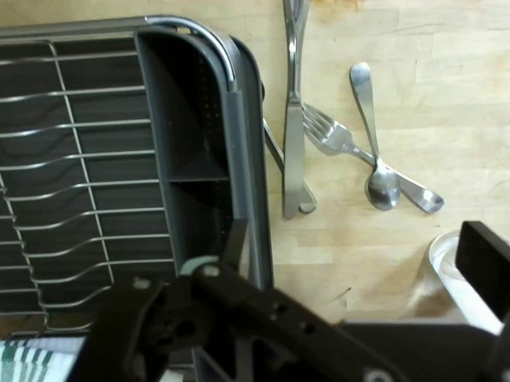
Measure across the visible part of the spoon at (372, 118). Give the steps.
Actual size ≈ 16.4 cm
Opposite edges: (365, 62), (385, 210)
Apparent size = sqrt((385 - 365)^2 + (210 - 62)^2) = 149 px
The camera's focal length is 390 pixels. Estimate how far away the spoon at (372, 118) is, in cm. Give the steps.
Distance = focal length * actual size / apparent size = 390 * 16.4 / 149 = 42.9 cm
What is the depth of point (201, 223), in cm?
36.3
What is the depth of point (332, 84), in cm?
40.0
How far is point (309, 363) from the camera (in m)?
0.07
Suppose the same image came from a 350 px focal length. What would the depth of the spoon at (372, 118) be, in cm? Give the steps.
Distance = focal length * actual size / apparent size = 350 * 16.4 / 149 = 38.5 cm
